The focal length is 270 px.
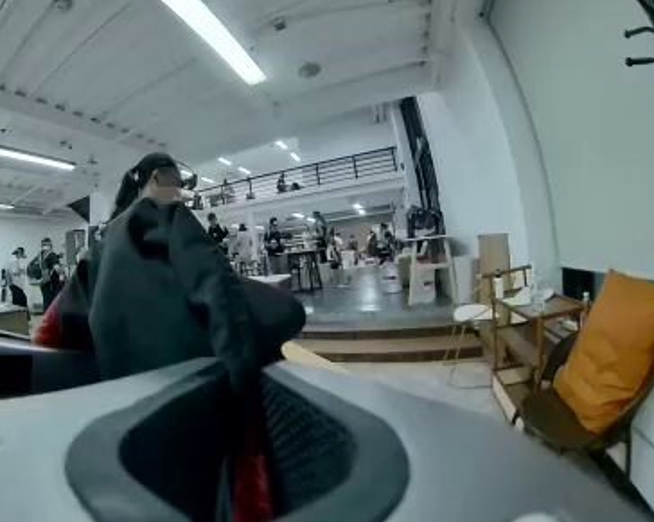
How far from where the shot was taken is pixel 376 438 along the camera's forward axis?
0.065 m

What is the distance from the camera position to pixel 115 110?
204.2 cm

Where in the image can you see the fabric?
(184,305)

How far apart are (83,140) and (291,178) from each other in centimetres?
355.4

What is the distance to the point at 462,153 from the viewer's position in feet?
8.437

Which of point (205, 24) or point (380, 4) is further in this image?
point (380, 4)

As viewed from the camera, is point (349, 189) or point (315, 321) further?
point (349, 189)

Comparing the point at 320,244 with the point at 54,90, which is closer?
the point at 54,90

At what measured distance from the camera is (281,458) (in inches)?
3.77

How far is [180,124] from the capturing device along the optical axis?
2.740 m

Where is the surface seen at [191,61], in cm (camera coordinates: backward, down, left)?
(-176.4, -174.9, 108.9)

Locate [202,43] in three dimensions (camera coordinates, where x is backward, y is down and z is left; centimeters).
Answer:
(-160.5, -176.7, 90.8)

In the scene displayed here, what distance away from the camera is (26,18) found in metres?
0.617

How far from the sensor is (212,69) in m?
1.943

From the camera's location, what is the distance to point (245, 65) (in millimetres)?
1687

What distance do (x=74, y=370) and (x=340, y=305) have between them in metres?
3.748

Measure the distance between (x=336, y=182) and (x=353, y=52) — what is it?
2.785 m

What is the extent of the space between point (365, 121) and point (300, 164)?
1502mm
